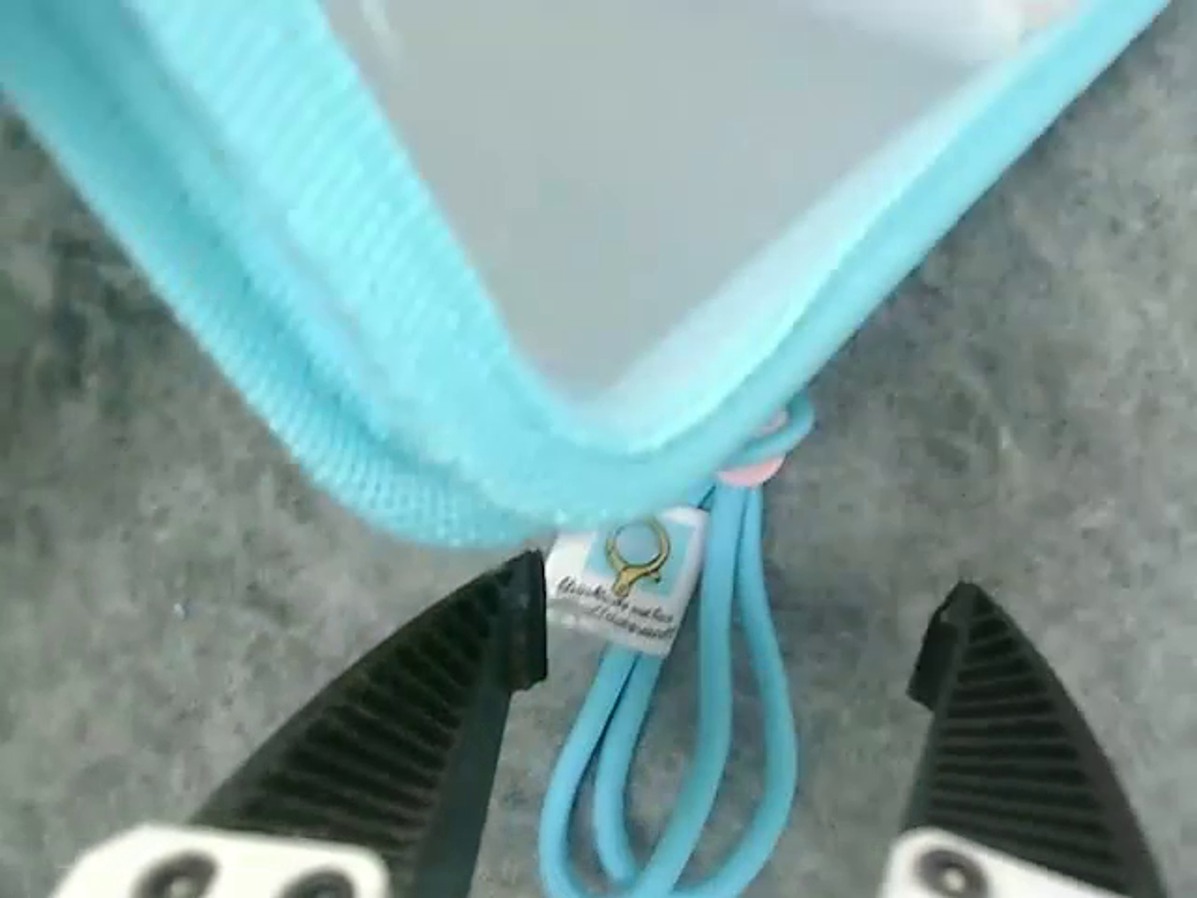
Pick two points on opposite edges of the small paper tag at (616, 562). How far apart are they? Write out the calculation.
Physical size ≈ 2.9 cm
Edge pixels: (557, 543), (692, 587)
Apparent size = sqrt((692 - 557)^2 + (587 - 543)^2) = 142 px
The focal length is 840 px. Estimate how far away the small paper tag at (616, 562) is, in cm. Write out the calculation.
Depth = focal length * physical size / apparent size = 840 * 2.9 / 142 = 17.2 cm
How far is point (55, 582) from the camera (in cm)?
15.8
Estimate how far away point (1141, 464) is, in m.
0.189
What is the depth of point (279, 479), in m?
0.162
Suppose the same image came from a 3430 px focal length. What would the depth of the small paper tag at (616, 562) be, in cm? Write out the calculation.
Depth = focal length * physical size / apparent size = 3430 * 2.9 / 142 = 70.0 cm
